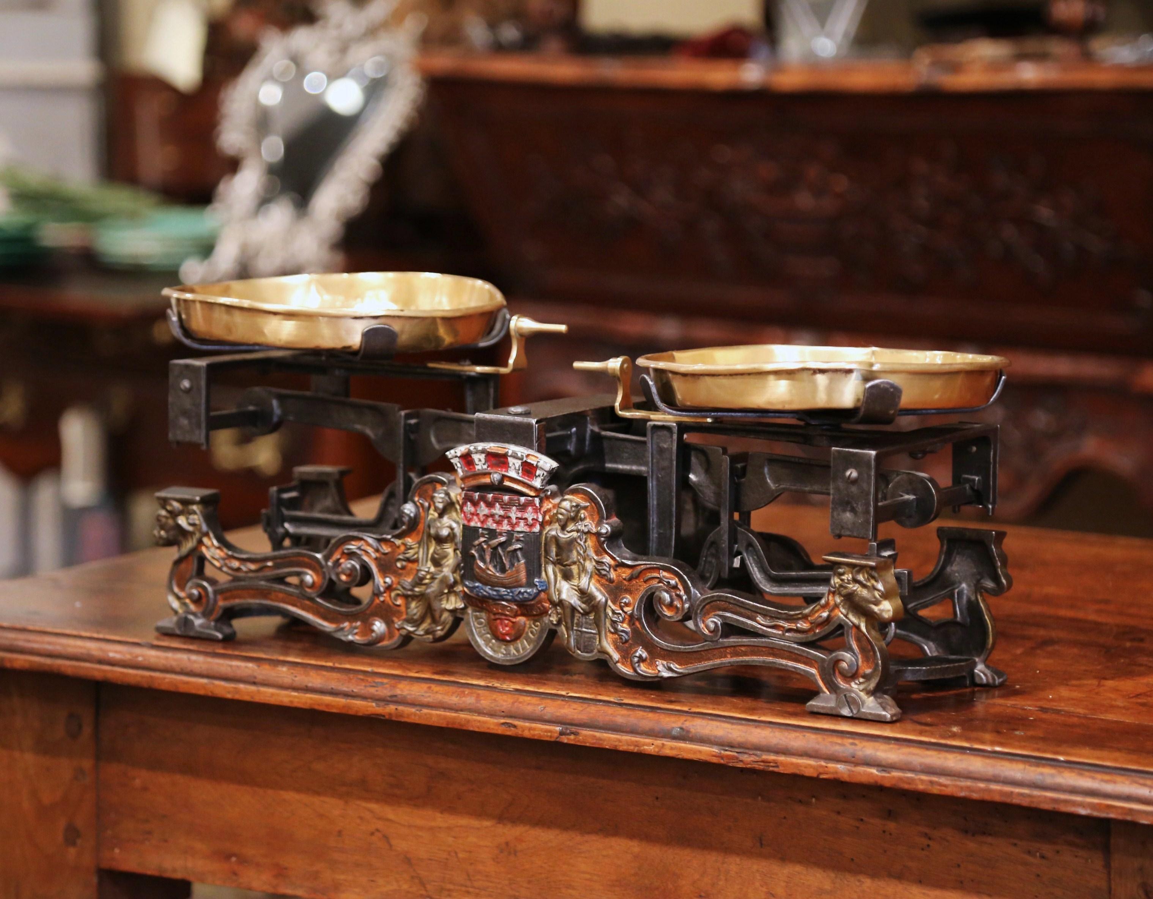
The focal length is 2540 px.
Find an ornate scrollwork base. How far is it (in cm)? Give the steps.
Position in the image: (589, 588)
Opposite edges: (157, 536), (993, 628)
Apparent size = √((993 − 157)² + (628 − 536)²) = 841 px
Real size ≈ 52.5 cm
Depth = focal length × real size / apparent size = 2540 × 52.5 / 841 = 158.6 cm
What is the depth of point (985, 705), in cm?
153.6
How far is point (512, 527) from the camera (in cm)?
158.1
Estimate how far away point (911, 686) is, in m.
1.573
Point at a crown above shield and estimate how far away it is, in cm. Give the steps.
Position in the image: (502, 465)
Opposite edges: (445, 455), (555, 470)
Apparent size = √((555 − 445)² + (470 − 455)²) = 111 px
Real size ≈ 6.9 cm
Depth = focal length × real size / apparent size = 2540 × 6.9 / 111 = 157.9 cm
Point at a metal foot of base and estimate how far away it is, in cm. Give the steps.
Position in the image: (856, 706)
Opposite edges: (808, 702), (900, 710)
Apparent size = √((900 − 808)² + (710 − 702)²) = 92 px
Real size ≈ 5.4 cm
Depth = focal length × real size / apparent size = 2540 × 5.4 / 92 = 149.1 cm
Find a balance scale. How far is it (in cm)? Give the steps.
Position in the image: (589, 497)
Opposite edges: (174, 439), (1004, 554)
Apparent size = √((1004 − 174)² + (554 − 439)²) = 838 px
Real size ≈ 53.0 cm
Depth = focal length × real size / apparent size = 2540 × 53.0 / 838 = 160.6 cm
